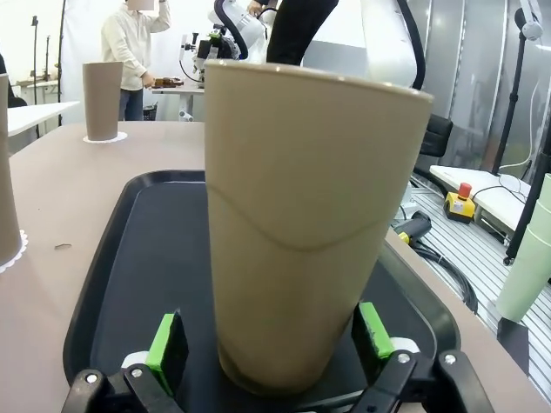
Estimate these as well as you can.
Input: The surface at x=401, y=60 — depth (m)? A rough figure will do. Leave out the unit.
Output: 0.54
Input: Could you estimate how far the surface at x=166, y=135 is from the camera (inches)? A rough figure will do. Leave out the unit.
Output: 26
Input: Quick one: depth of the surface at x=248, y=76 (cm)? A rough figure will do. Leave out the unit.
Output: 8
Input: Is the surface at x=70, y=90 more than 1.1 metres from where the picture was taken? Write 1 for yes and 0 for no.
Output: 1
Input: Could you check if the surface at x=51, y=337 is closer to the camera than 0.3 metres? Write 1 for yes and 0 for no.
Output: 1
